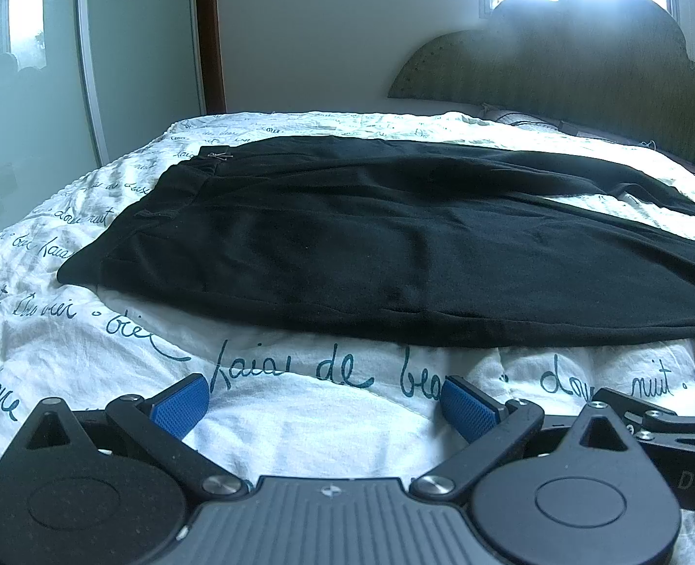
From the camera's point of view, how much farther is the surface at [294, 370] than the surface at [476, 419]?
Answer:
by 4.6 cm
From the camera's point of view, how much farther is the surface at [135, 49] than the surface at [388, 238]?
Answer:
by 56.9 cm
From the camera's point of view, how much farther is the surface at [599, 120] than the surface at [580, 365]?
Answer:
by 104.5 cm
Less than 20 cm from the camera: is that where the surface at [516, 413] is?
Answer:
Yes
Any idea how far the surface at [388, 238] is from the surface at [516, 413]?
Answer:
My estimate is 16.2 cm.
